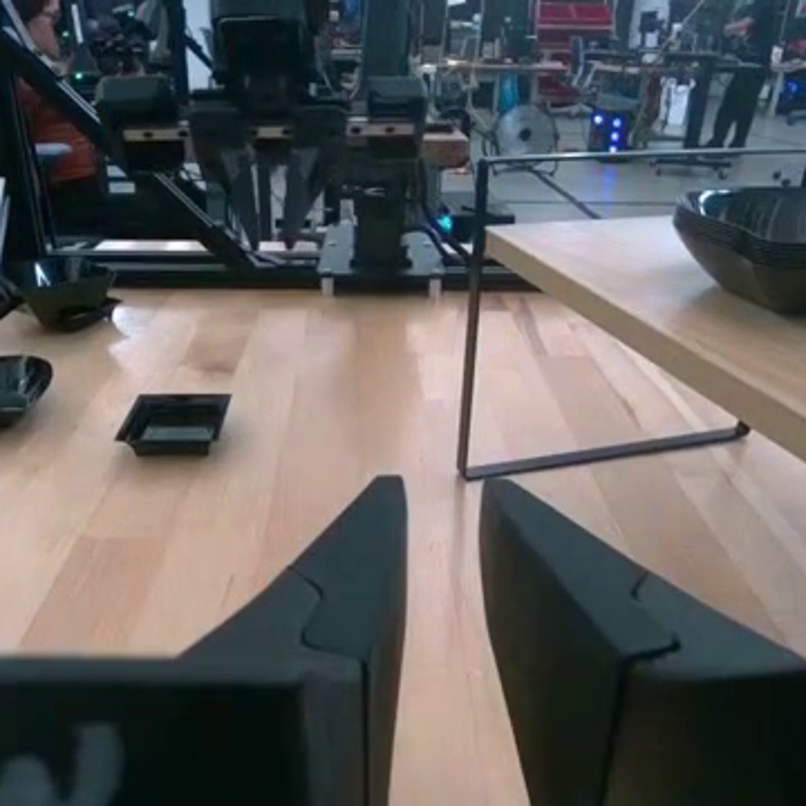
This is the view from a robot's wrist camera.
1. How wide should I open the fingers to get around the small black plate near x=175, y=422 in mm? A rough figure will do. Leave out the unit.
66
